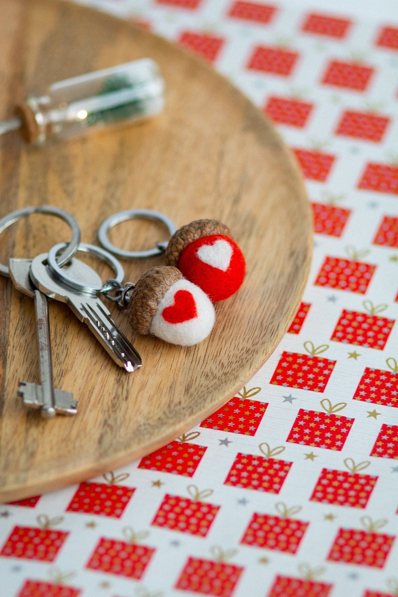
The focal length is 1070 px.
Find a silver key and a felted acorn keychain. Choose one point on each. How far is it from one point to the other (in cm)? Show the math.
Silver key: at (46, 385), depth ≈ 37.4 cm
Felted acorn keychain: at (170, 307), depth ≈ 38.2 cm
Gap across the image ≈ 5.1 cm
Depth gap = 38.2 - 37.4 = 0.8 cm
Distance = √(gap across the image² + depth gap²) = √(5.1² + 0.8²) = 5.2 cm
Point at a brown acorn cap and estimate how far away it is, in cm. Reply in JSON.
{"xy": [150, 295], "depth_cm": 38.3}
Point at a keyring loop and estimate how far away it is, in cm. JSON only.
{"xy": [134, 216], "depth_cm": 44.7}
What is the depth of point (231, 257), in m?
0.396
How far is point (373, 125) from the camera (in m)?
0.533
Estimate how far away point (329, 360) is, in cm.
41.9
